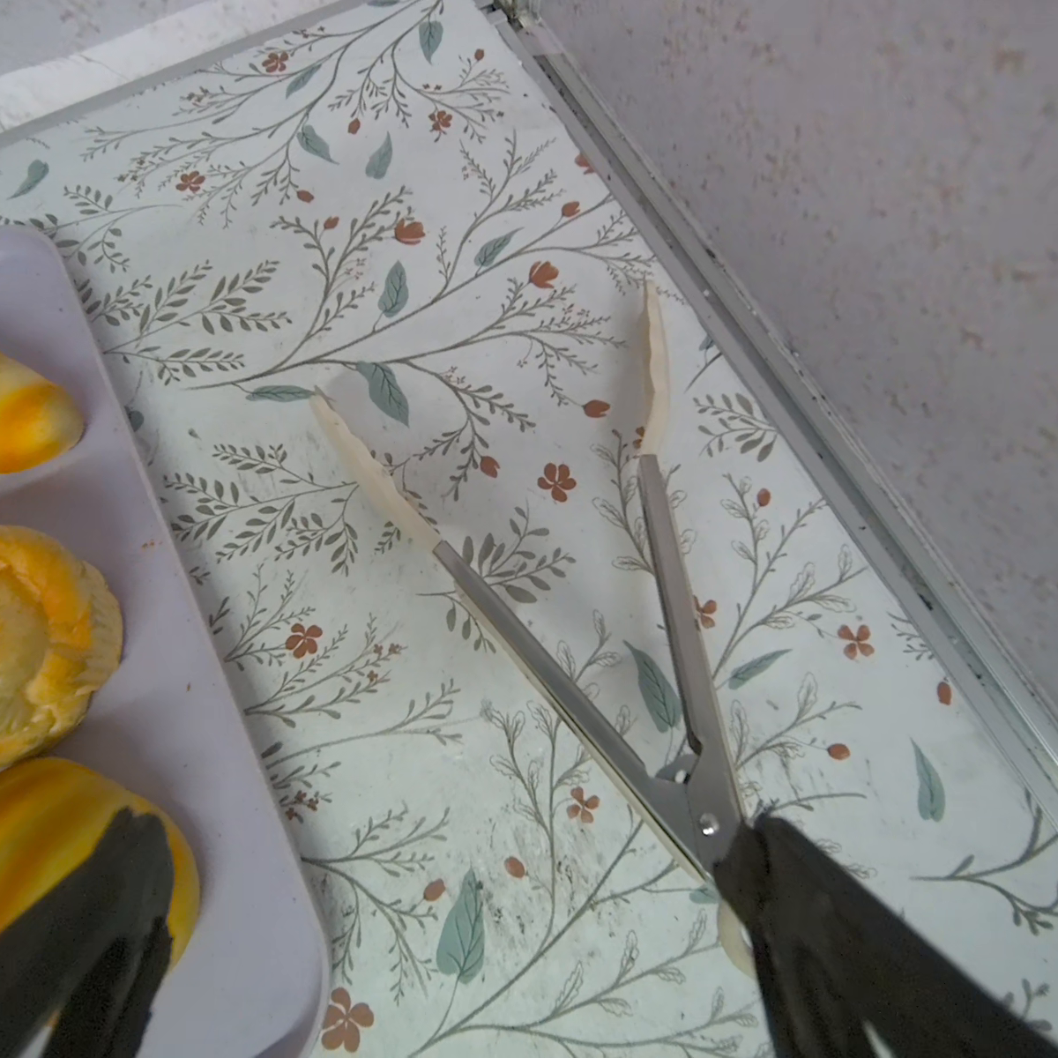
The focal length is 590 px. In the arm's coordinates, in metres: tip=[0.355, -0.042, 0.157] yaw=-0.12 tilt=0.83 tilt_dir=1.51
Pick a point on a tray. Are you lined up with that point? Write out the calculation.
Tray: at (242, 997)
Where the gripper would land if it went straight down: (480, 796)
Error right in the picture ~ -0.085 m
Error up in the picture ~ -0.061 m
Picture right, in the arm's axes = (cos(yaw), sin(yaw)) = (cos(-0.12), sin(-0.12)) = (0.993, -0.120)
Picture up, in the arm's axes = (-sin(yaw), cos(yaw)) = (0.120, 0.993)
Move = error right * picture right + error up * picture up = -0.085 * (0.993, -0.120) + (-0.061) * (0.120, 0.993) = (-0.092, -0.050) m
Goal = tip + move = (0.355, -0.042) + (-0.092, -0.050) = (0.263, -0.092) m
Length of the move = sqrt((-0.092)**2 + (-0.050)**2) = 0.105 m
Lined up (within 0.02 m)? 0.105 >= 0.02, so no
